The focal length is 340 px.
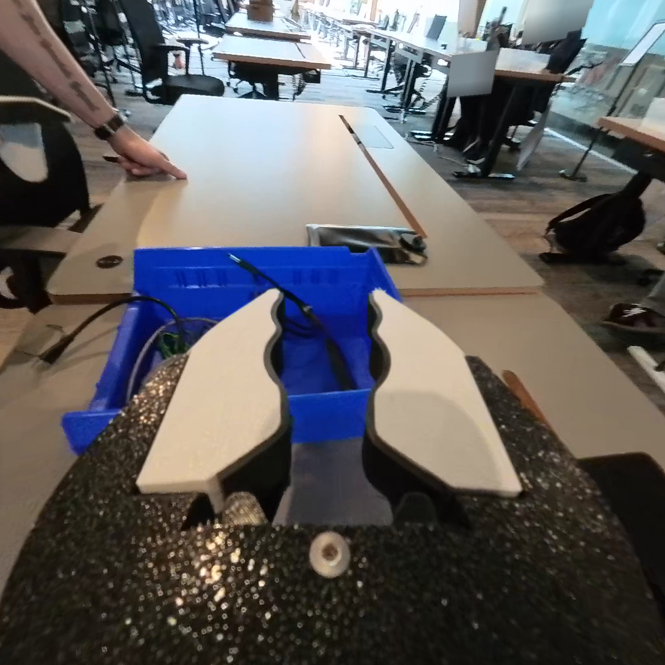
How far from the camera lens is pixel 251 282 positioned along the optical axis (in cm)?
42.0

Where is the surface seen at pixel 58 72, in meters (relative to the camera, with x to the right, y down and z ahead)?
(-0.476, -0.451, 0.558)

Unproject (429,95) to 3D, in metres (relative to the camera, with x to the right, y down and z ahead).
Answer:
(1.347, -3.340, 4.666)

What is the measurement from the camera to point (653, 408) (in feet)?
1.409

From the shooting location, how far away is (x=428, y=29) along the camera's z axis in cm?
443.5

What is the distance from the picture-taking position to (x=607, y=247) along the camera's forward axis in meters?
2.033

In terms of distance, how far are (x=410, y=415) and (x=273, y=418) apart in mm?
31

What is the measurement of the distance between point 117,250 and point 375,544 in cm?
59.7

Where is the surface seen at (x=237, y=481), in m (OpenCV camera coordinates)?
(-0.019, 0.029, 0.066)

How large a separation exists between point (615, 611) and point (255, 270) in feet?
1.257

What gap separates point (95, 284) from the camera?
0.456m

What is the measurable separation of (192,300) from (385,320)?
1.210 ft

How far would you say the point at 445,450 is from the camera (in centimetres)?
7.0

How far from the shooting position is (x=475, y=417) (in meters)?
0.078

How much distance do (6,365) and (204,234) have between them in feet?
1.059

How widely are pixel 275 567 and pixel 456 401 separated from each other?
0.170 feet

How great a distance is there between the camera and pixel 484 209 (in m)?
2.505

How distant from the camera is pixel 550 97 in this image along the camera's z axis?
2.636 metres
